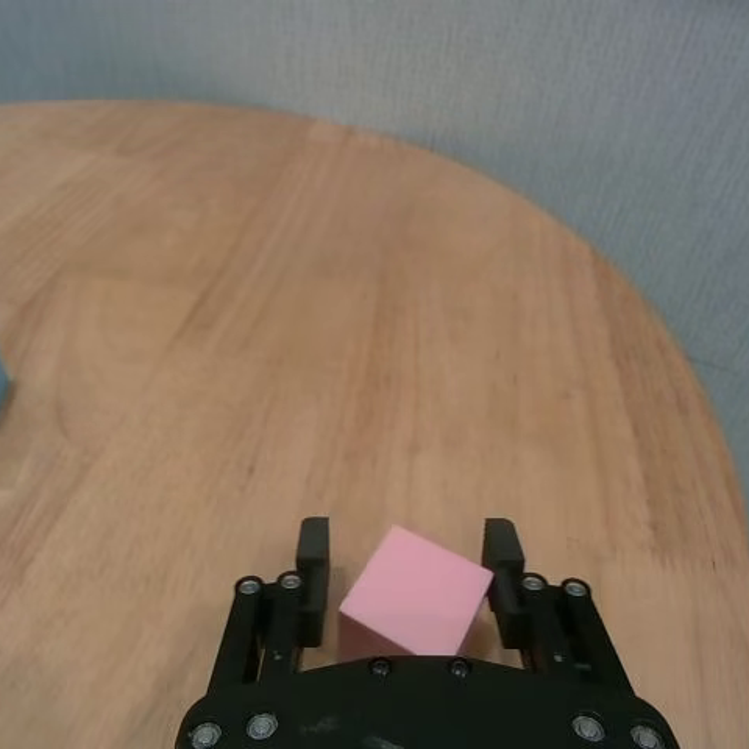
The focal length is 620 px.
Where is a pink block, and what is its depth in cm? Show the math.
Location: (417, 596)
Edge pixels: (354, 585), (465, 637)
Apparent span = sqrt((465 - 354)**2 + (637 - 585)**2) = 123 px
Real span ~ 2.8 cm
Distance from the camera = focal length * real span / apparent span = 620 * 2.8 / 123 = 14.1 cm
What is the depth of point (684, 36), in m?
0.350
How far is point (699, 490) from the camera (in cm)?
22.4
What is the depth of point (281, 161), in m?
0.414
